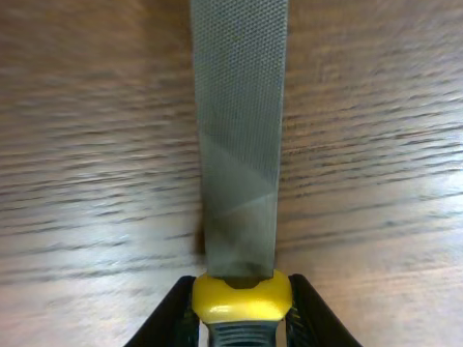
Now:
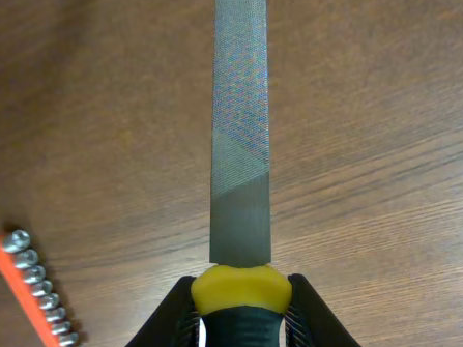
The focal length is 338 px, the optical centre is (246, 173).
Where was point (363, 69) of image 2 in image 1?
out of view
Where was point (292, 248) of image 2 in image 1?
[381, 290]
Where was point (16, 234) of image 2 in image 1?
out of view
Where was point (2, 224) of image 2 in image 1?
out of view
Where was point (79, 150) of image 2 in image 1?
out of view
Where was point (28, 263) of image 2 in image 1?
out of view
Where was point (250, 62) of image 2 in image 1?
moved
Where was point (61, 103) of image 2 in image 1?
out of view
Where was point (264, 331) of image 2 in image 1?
on the gripper
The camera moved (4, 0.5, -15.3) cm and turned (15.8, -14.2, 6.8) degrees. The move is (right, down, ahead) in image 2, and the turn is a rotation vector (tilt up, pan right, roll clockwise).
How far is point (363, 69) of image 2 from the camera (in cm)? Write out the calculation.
In image 1: out of view, so can't triangulate
Estimated depth ≈ 19.2 cm
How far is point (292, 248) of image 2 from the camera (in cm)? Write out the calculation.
In image 1: (381, 290)
Lens distortion: small
Corrected for the turn = (381, 290) rotated by (-15.8, 14.2, -6.8) degrees = (551, 412)
Parallax in x = 551 − 292 = 259 px
Pixels from centre = 551 − 246 = 305 px
Depth = (focal length × move right − pixels from centre × move ahead) / parallax = (338 × 4 − 305 × (-15.3)) / 259 = (1352 − (-4666.5)) / 259 = 6018.5 / 259 = 23.2 cm
